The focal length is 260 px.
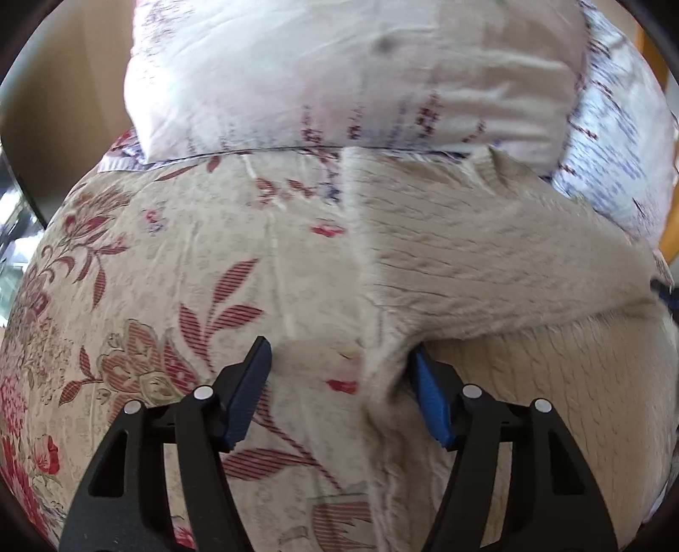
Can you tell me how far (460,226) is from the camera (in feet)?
0.518

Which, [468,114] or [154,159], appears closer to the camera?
[468,114]

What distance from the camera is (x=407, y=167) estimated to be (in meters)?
0.196

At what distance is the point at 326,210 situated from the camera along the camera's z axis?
0.174m

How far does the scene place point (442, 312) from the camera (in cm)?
11.7

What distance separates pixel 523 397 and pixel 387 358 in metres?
0.085

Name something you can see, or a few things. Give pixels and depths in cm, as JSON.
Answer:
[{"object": "floral bed cover", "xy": [191, 255], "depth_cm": 15.1}]

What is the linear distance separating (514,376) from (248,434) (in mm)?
138

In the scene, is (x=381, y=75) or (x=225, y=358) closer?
(x=225, y=358)

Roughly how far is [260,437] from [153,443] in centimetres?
5.4

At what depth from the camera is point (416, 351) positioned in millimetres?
104

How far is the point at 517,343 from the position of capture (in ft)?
0.395

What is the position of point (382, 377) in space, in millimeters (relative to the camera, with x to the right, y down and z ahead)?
(19, 42, 103)

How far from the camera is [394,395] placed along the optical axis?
0.337ft

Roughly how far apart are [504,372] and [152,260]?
22.8 cm

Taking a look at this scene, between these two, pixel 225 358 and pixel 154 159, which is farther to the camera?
pixel 154 159

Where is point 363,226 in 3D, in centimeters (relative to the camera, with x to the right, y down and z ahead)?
(1.5, -2.9, 14.9)

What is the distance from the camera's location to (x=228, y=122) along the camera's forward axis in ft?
0.584
